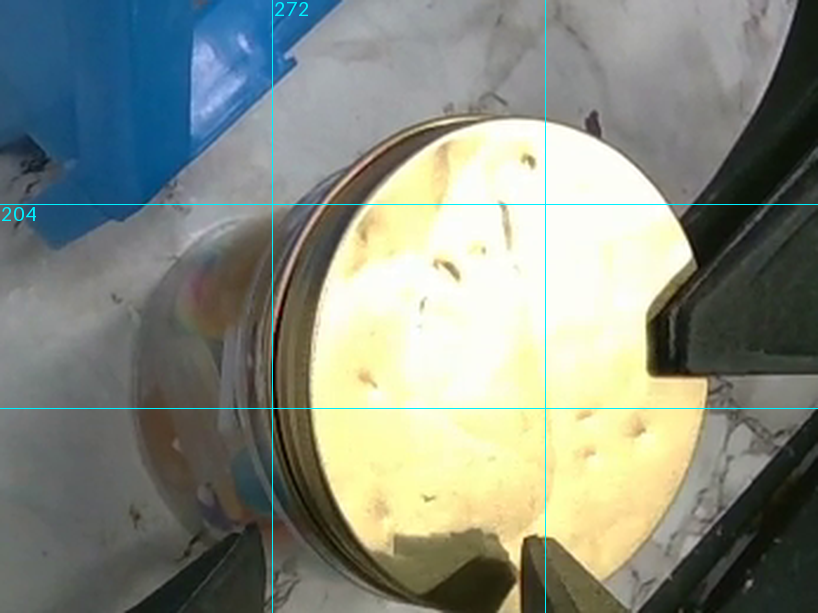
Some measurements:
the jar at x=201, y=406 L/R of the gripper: left
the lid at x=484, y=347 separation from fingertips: 3.7 centimetres
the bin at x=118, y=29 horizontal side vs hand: left
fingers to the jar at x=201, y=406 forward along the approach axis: 2.7 centimetres
